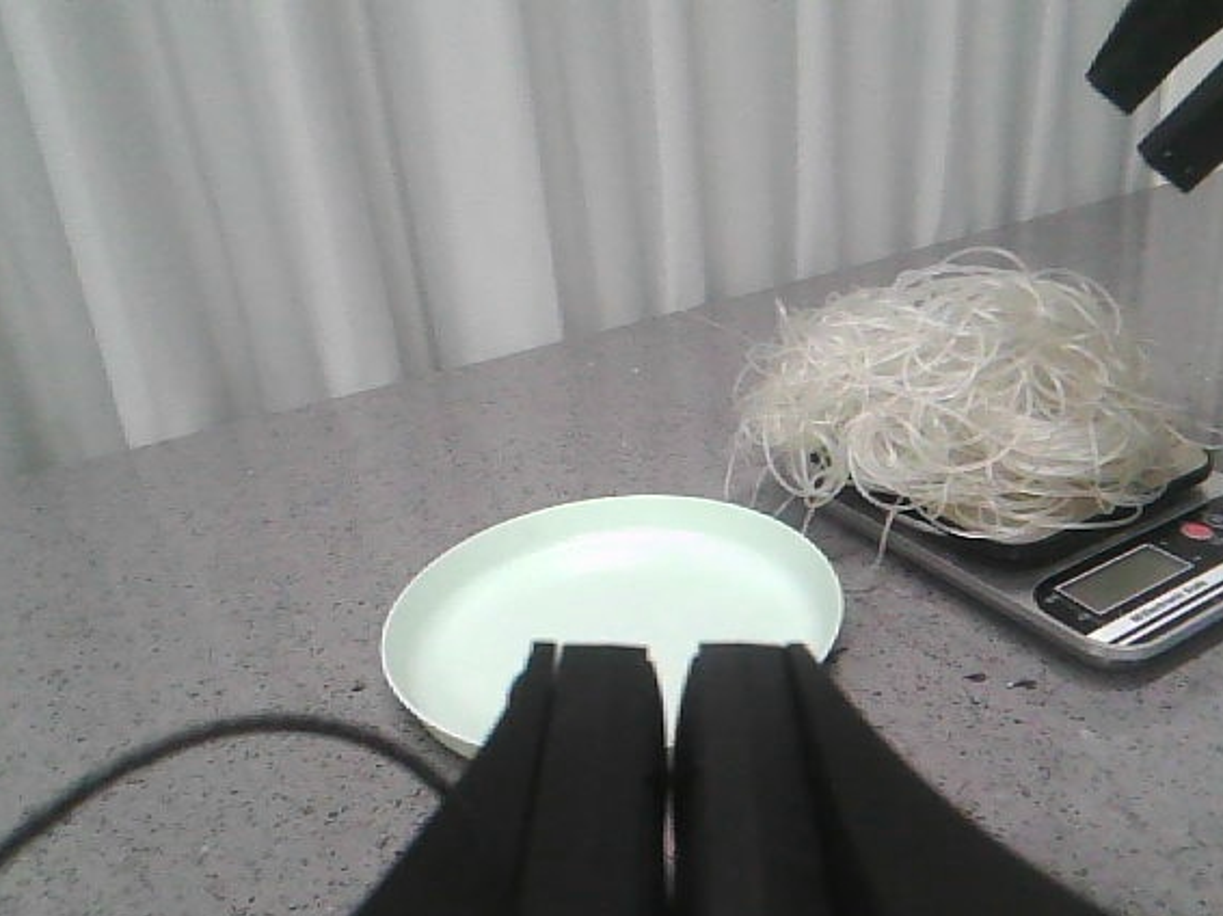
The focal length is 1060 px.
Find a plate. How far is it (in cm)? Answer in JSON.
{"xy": [666, 573], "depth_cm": 48.2}
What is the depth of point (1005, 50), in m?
0.958
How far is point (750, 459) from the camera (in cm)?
59.3
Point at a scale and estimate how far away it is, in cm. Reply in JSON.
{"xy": [1124, 593], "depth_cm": 40.7}
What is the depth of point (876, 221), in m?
0.954
